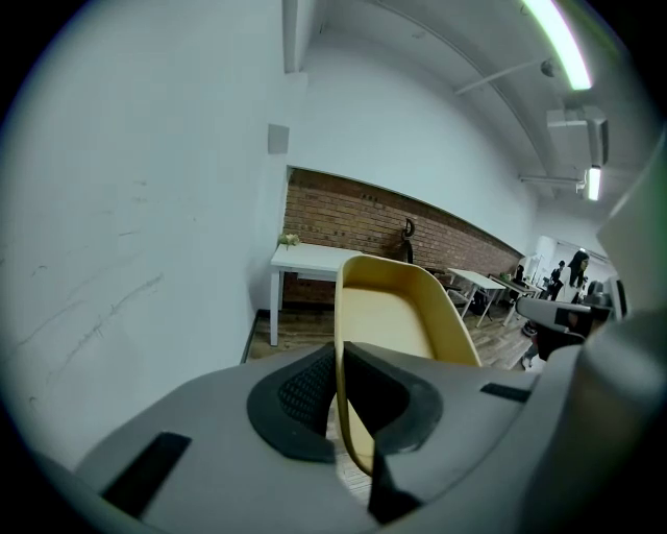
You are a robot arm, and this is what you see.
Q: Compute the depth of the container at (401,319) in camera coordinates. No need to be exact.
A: 16 cm
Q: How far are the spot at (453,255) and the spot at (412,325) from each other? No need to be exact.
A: 244 cm
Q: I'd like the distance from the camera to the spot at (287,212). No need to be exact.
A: 137 cm
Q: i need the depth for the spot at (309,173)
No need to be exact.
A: 129 cm
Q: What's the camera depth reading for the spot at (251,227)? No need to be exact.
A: 101 cm
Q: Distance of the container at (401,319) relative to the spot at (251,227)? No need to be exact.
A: 112 cm
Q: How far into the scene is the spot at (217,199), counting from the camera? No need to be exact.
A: 49 cm
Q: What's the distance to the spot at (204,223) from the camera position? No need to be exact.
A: 44 cm
